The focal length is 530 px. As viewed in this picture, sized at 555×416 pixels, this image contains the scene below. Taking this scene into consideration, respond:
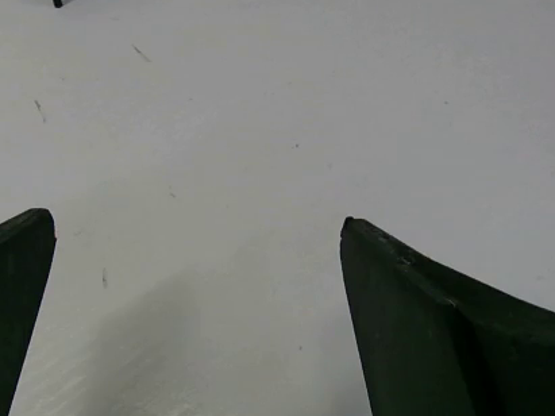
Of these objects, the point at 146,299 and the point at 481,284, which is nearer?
the point at 481,284

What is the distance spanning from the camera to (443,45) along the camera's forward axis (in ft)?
1.02

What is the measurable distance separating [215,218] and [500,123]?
158mm

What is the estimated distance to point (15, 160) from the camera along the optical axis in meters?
0.24

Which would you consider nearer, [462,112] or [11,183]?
[11,183]

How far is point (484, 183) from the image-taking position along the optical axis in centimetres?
26.8

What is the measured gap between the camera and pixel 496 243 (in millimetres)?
252

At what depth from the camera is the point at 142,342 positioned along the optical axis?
0.698ft

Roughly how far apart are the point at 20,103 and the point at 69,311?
0.12 m

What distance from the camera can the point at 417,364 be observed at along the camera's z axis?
9.9 centimetres

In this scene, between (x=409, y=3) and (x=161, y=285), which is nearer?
(x=161, y=285)

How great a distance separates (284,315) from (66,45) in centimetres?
19.2

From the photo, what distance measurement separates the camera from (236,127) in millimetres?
268

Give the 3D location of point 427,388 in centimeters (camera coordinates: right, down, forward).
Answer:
(2.5, 3.0, 9.5)

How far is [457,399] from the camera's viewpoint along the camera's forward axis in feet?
0.27

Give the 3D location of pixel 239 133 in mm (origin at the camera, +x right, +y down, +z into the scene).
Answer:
(-19, -38, 267)

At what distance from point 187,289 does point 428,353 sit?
5.76 inches

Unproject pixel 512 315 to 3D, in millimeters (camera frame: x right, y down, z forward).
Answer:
(35, 16, 85)

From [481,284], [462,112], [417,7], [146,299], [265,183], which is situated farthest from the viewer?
[417,7]

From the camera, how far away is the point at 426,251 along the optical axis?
0.25m

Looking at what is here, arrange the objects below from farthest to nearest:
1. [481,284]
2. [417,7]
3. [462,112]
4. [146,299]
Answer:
1. [417,7]
2. [462,112]
3. [146,299]
4. [481,284]

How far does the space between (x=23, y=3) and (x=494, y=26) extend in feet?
0.93

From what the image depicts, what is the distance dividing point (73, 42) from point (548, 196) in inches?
10.25
